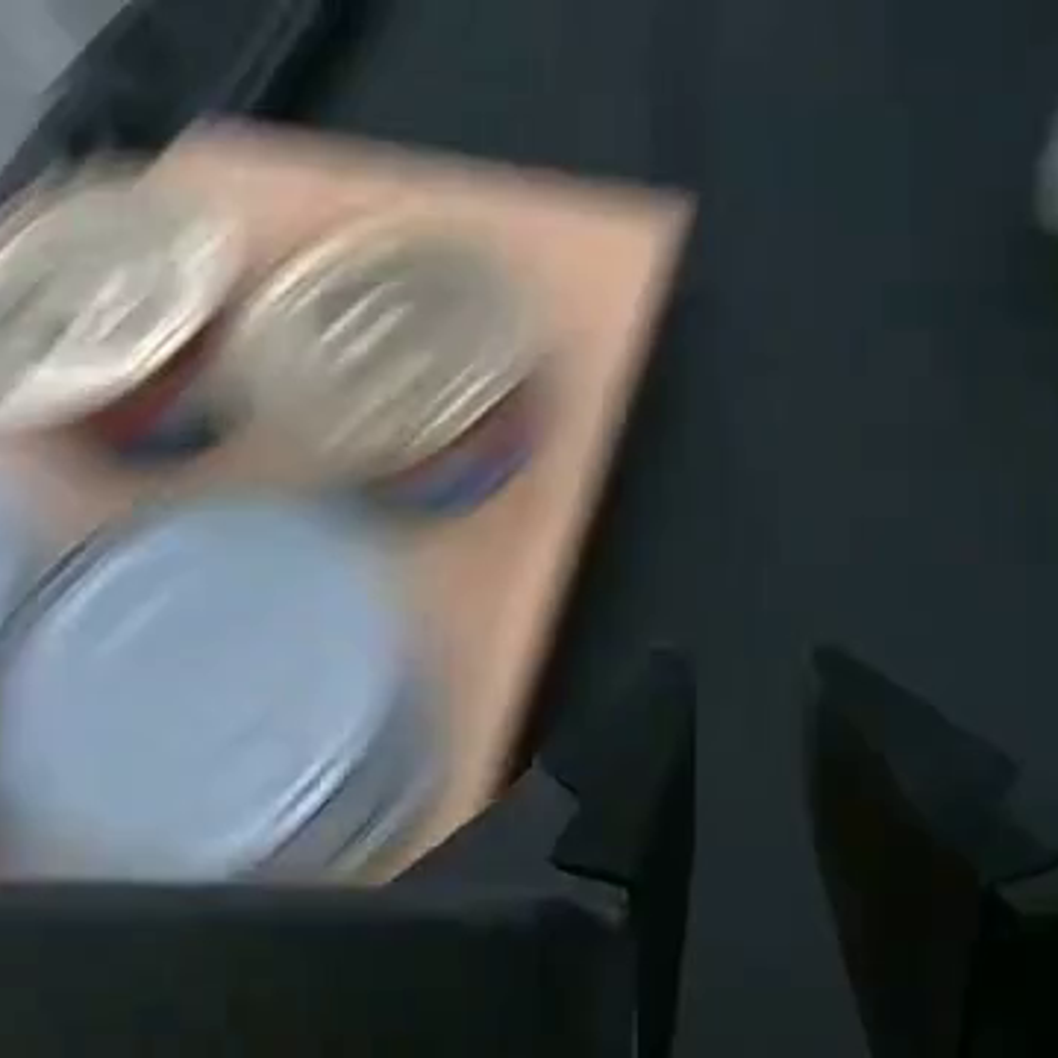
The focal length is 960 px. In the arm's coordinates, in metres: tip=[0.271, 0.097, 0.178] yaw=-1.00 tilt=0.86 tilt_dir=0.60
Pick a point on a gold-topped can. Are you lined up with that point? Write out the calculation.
Gold-topped can: pixel (77, 295)
Where the gripper would land if lowered vertically: (723, 920)
Gap right in the picture ≈ -0.180 m
Gap up in the picture ≈ 0.157 m
Picture right, in the arm's axes = (cos(yaw), sin(yaw)) = (cos(-1.00), sin(-1.00)) = (0.540, -0.841)
Picture up, in the arm's axes = (-sin(yaw), cos(yaw)) = (0.841, 0.540)
Move = gap right × picture right + gap up × picture up = -0.180 × (0.540, -0.841) + 0.157 × (0.841, 0.540) = (0.035, 0.236) m
Goal = tip + move = (0.271, 0.097) + (0.035, 0.236) = (0.306, 0.333) m
Length of the move = √(0.035² + 0.236²) = 0.239 m
Lined up (within 0.02 m)? 0.239 ≥ 0.02, so no
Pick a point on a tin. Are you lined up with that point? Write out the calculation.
Tin: pixel (377, 362)
Where the gripper would land if lowered vertically: (723, 920)
Gap right in the picture ≈ -0.090 m
Gap up in the picture ≈ 0.133 m
Picture right, in the arm's axes = (cos(yaw), sin(yaw)) = (cos(-1.00), sin(-1.00)) = (0.540, -0.841)
Picture up, in the arm's axes = (-sin(yaw), cos(yaw)) = (0.841, 0.540)
Move = gap right × picture right + gap up × picture up = -0.090 × (0.540, -0.841) + 0.133 × (0.841, 0.540) = (0.063, 0.148) m
Goal = tip + move = (0.271, 0.097) + (0.063, 0.148) = (0.334, 0.245) m
Length of the move = √(0.063² + 0.148²) = 0.161 m
Lined up (within 0.02 m)? 0.161 ≥ 0.02, so no
